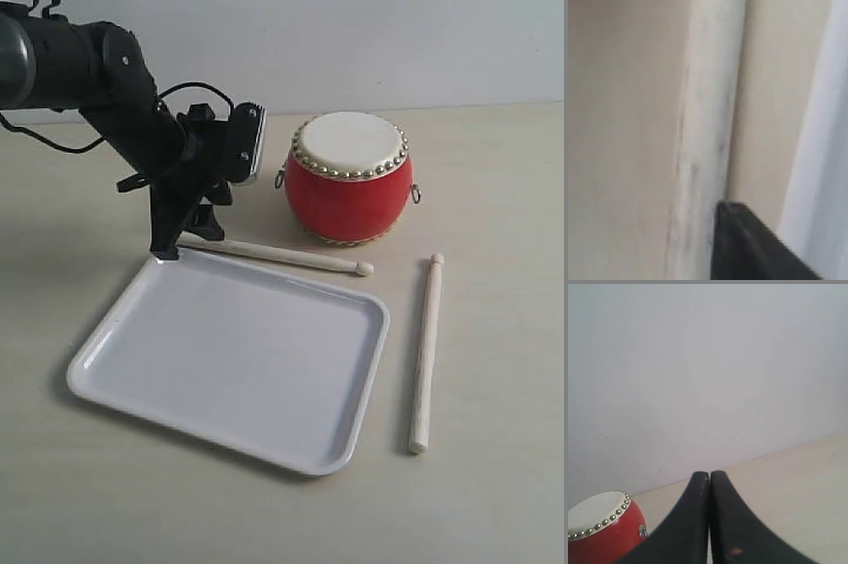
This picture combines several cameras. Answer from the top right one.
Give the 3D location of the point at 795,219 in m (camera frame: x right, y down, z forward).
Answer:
(0.021, 0.019, 0.146)

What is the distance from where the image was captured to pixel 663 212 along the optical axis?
0.164m

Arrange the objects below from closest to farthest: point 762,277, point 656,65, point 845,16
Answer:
point 762,277
point 845,16
point 656,65

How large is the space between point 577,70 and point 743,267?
89 mm

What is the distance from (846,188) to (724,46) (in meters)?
0.047

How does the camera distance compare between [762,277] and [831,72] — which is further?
[831,72]

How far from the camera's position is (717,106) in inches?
6.06

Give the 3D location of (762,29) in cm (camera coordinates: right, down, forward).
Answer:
(1.4, -2.9, 14.8)

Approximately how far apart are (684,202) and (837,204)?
0.040 metres

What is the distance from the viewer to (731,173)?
0.157 metres

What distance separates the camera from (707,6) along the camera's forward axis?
150 millimetres

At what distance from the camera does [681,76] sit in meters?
0.156

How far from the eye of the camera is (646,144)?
0.161m

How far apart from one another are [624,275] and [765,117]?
0.064 m

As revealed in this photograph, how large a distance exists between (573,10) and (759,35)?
5.5 centimetres

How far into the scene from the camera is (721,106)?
0.154 m

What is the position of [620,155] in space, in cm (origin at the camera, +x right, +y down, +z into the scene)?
(-2.5, 0.5, 16.4)

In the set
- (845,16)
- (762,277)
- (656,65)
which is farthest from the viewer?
(656,65)

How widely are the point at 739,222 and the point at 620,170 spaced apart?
65mm

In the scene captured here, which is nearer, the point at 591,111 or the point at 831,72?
the point at 831,72

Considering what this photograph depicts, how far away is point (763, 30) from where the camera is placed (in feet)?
0.485

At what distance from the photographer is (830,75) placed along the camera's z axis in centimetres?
13.7

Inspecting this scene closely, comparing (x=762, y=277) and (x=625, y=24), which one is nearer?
(x=762, y=277)
